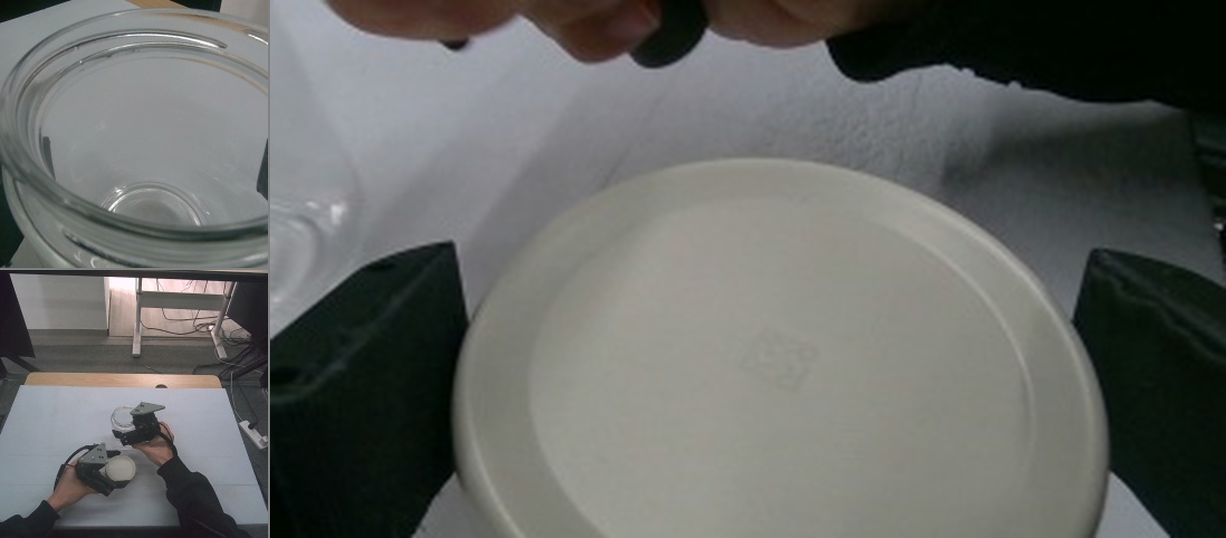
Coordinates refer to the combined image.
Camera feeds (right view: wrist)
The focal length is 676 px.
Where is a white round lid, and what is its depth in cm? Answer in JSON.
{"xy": [774, 421], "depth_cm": 7.3}
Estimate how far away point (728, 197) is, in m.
0.092
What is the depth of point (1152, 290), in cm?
7.5
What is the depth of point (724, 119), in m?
0.248
